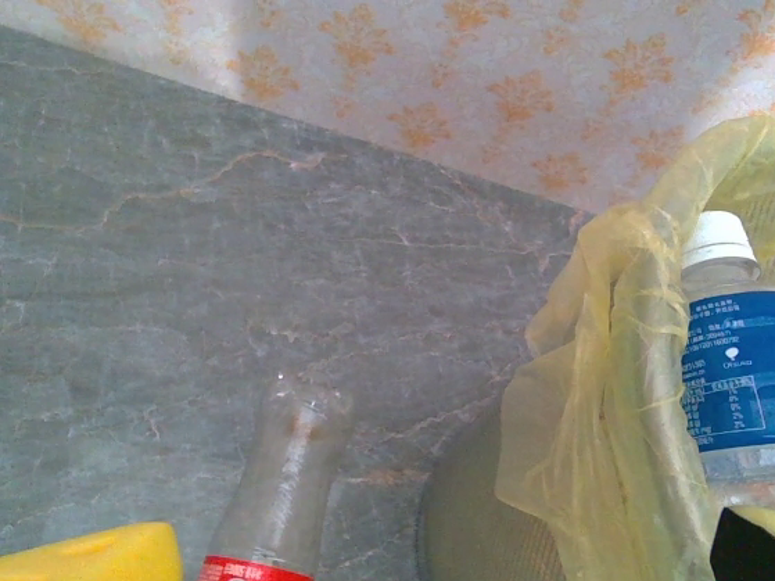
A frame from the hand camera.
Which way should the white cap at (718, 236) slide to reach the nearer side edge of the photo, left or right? right
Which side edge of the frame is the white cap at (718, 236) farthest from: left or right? left
